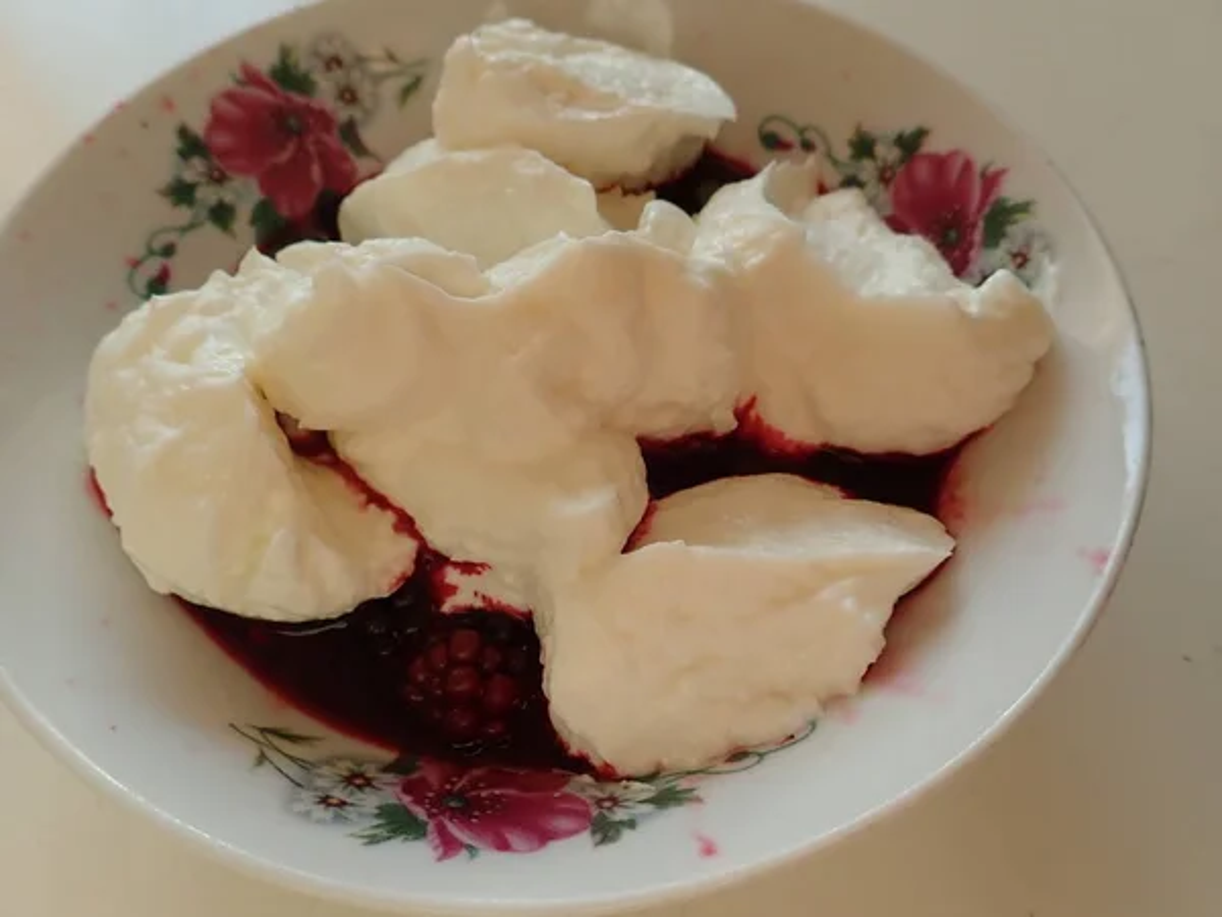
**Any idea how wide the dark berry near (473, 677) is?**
0.7 in

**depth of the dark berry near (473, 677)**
9.8 in

